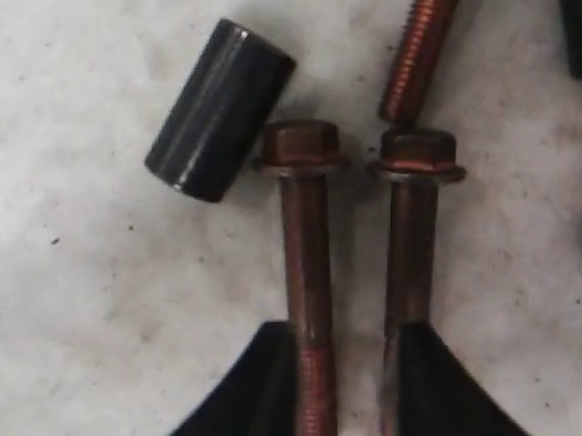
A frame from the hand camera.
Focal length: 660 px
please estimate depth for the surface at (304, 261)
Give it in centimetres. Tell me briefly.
I'd say 13.5 centimetres.
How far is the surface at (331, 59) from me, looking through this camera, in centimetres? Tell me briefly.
It's about 13.8 centimetres away.
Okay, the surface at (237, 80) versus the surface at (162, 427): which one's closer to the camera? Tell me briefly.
The surface at (237, 80) sits closer.
